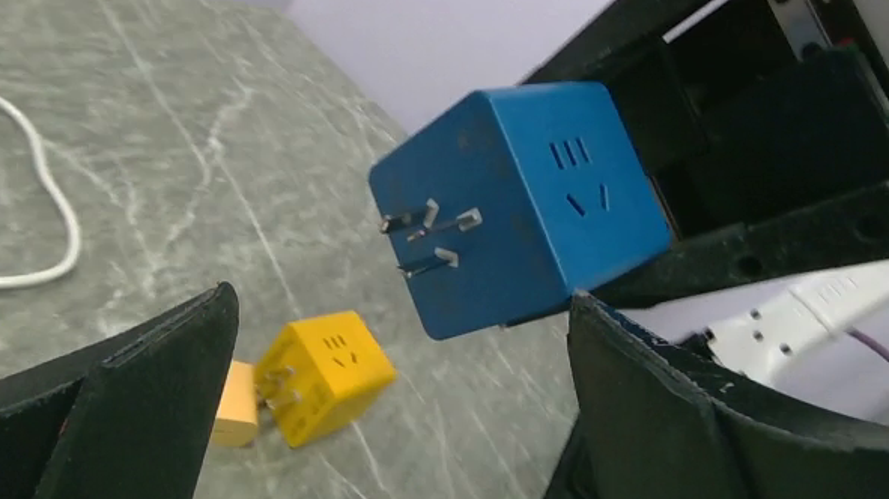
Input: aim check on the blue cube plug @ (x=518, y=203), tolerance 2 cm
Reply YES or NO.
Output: NO.
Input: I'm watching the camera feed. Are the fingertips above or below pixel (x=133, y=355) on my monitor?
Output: Above.
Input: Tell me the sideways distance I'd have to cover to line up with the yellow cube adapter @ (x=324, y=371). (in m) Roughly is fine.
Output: Left: 0.05 m.
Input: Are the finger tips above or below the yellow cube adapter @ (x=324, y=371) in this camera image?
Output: Above.
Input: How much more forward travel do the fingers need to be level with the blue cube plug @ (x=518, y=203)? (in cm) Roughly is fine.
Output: Approx. 2 cm.
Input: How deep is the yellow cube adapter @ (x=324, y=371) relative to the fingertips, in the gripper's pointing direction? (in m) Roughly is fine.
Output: Approx. 0.08 m.
